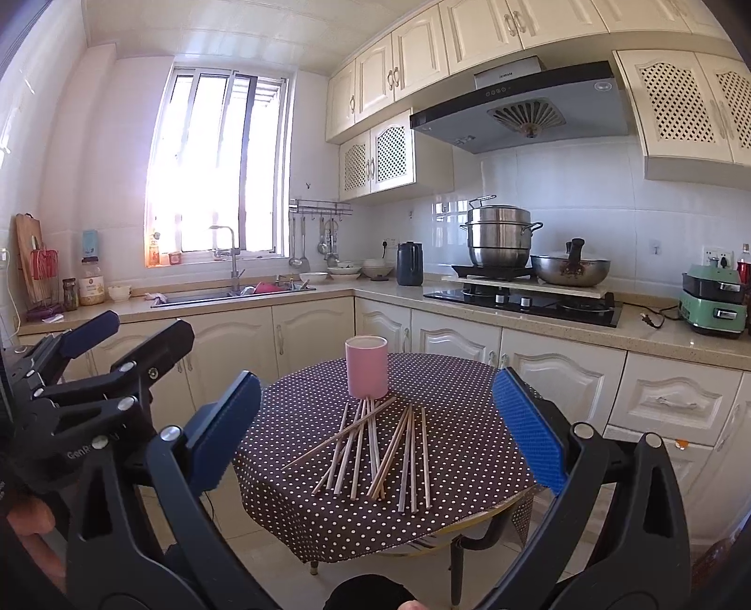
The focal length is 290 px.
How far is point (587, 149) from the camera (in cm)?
92.1
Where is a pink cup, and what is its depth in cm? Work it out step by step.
Location: (366, 352)
Edge pixels: (346, 367), (387, 367)
Size in pixels = 387 - 346 = 41 px
Physical size ≈ 8.3 cm
Distance from the camera = focal length × physical size / size in pixels = 290 × 8.3 / 41 = 58.7 cm
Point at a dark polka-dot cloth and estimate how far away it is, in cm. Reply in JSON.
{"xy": [478, 468], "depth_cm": 32.6}
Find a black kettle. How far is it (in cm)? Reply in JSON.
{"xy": [410, 253], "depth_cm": 150.0}
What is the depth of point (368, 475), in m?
0.332
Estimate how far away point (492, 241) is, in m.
1.041
